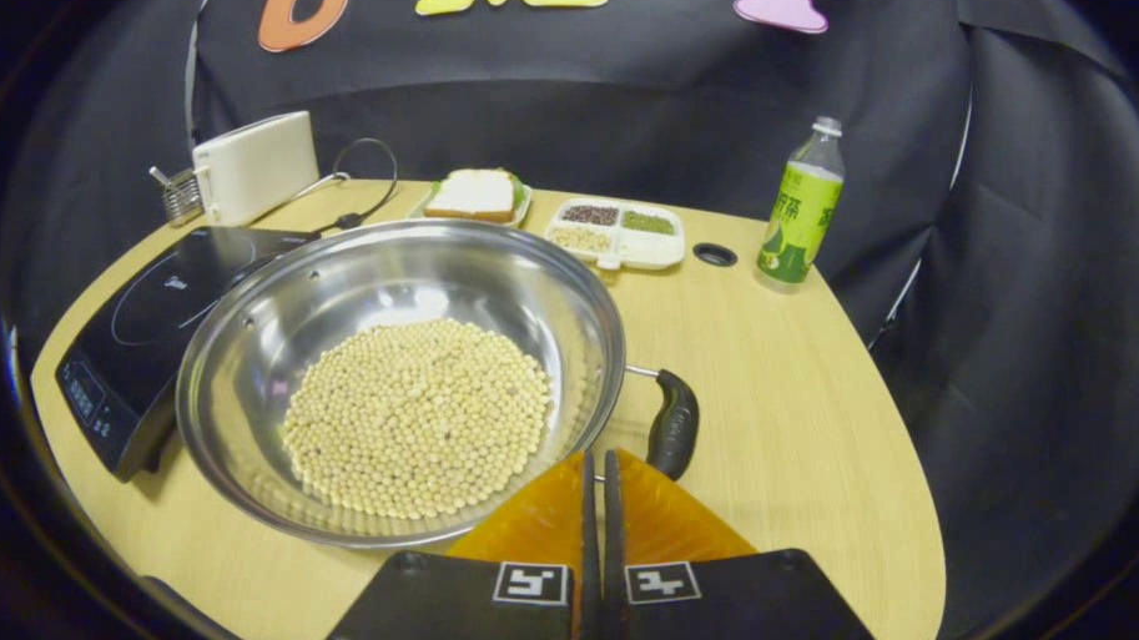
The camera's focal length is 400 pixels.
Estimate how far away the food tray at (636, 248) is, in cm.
48.2
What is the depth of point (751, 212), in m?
0.715
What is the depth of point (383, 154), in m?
0.688
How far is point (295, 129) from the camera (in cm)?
49.0
